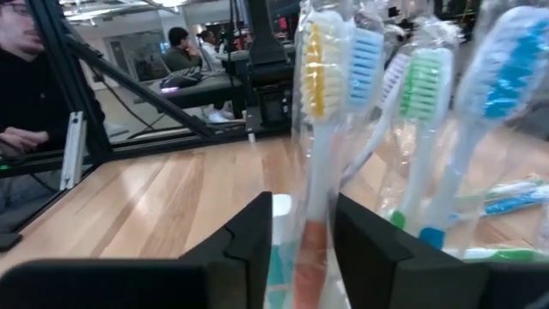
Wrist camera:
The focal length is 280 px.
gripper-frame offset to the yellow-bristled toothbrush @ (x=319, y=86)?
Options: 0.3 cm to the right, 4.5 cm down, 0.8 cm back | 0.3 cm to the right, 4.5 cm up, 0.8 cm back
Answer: 0.3 cm to the right, 4.5 cm up, 0.8 cm back
